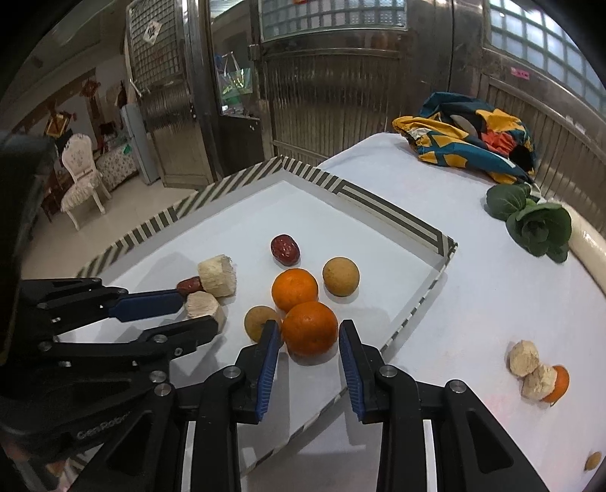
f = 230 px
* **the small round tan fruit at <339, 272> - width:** 0.026m
